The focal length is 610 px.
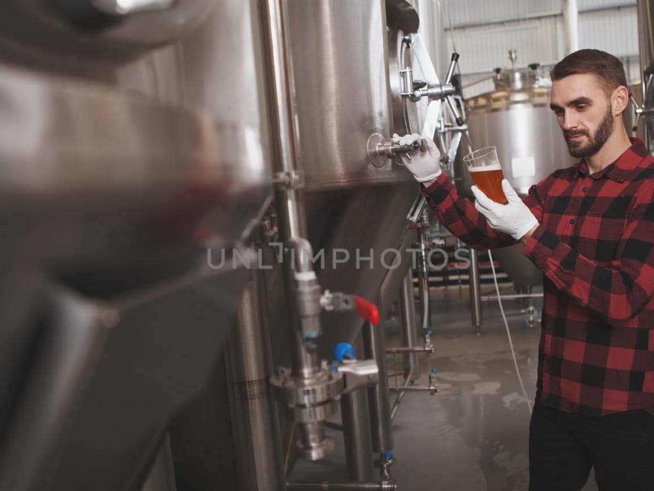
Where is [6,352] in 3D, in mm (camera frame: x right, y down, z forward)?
(-161, 54, 308)

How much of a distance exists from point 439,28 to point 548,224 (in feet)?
4.93

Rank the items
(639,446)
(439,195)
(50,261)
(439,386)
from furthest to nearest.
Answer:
(439,386) → (439,195) → (639,446) → (50,261)

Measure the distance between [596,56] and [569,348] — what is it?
2.08ft

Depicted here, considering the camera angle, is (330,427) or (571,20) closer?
(330,427)

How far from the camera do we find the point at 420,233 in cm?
282

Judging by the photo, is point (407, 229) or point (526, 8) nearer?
point (407, 229)

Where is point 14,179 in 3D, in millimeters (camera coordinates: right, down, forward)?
(-137, -29, 270)

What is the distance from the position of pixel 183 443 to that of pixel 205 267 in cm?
116

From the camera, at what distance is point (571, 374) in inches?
50.7

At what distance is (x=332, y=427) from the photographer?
7.98 ft

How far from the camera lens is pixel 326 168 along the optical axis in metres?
1.20

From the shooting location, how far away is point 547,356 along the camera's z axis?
1353 mm

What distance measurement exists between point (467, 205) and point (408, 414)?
1785 millimetres

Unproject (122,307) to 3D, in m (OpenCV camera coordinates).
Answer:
(-0.11, 0.03, 0.34)

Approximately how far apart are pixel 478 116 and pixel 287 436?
2678 millimetres

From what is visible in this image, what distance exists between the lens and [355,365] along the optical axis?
0.75 metres

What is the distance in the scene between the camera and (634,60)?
26.9 ft

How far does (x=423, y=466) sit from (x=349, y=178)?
1.56 m

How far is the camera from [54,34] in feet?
1.21

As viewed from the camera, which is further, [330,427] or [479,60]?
[479,60]

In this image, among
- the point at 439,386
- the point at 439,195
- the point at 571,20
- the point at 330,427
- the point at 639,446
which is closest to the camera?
the point at 639,446

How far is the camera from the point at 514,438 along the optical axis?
256 centimetres
